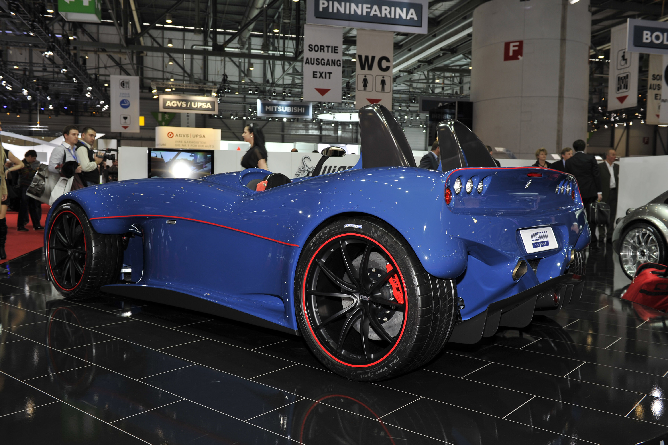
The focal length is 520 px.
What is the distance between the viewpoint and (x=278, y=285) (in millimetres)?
2691

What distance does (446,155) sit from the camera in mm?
3033

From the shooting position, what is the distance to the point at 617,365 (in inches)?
110

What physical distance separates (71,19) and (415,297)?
942cm

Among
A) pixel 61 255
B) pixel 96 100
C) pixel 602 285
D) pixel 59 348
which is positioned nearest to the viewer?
pixel 59 348

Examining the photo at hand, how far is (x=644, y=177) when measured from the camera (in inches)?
328

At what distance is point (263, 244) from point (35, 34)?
15283 millimetres

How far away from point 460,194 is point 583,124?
13.7 metres

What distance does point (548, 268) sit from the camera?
9.15 ft

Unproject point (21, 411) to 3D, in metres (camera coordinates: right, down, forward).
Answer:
(-1.25, 0.75, 2.06)

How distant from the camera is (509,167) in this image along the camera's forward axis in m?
2.39

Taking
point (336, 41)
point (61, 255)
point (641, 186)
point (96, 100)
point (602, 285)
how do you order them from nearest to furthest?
point (61, 255) < point (602, 285) < point (641, 186) < point (336, 41) < point (96, 100)

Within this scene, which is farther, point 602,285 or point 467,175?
point 602,285

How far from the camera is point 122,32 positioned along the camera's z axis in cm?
1984

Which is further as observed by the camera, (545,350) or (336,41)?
(336,41)

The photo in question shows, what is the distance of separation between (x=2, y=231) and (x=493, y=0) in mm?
12918

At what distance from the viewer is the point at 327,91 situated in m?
9.99

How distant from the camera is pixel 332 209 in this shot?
2467 mm

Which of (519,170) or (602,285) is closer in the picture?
(519,170)

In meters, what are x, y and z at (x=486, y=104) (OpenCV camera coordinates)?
(4.29, -3.32, 14.52)

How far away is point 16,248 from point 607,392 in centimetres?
775

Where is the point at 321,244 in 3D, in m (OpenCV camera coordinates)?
(-0.06, 0.10, 2.46)

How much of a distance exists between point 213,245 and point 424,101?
15.0 meters
